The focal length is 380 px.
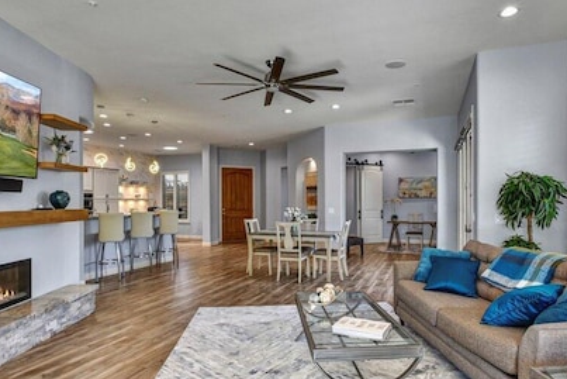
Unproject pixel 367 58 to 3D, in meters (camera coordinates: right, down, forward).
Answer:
(1.03, -1.56, 4.66)

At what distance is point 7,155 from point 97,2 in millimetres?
1617

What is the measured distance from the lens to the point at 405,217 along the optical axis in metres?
11.4

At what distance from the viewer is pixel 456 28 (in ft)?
12.5

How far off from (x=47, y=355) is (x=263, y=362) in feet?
6.03

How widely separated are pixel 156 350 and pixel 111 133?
7362 mm

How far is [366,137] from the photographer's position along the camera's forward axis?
818 cm

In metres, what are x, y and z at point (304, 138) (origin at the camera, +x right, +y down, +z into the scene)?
(0.55, -1.22, 9.50)

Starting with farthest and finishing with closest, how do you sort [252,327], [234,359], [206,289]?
[206,289] > [252,327] > [234,359]

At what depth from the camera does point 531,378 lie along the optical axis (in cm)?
165

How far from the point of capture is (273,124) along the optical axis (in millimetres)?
8362

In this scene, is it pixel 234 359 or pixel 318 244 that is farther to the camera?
pixel 318 244

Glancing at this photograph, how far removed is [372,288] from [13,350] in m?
4.32

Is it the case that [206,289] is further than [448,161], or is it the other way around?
[448,161]

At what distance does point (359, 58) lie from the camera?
4.66m

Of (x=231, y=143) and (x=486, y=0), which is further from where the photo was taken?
(x=231, y=143)

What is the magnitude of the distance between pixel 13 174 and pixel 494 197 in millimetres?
4898

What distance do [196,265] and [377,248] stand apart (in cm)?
496

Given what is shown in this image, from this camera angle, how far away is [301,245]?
646cm

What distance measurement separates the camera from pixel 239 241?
40.6 feet

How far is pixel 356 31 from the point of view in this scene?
3929 mm

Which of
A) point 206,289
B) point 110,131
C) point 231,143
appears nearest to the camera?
point 206,289

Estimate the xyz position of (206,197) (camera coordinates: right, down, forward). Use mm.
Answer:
(-2209, 273, 11247)
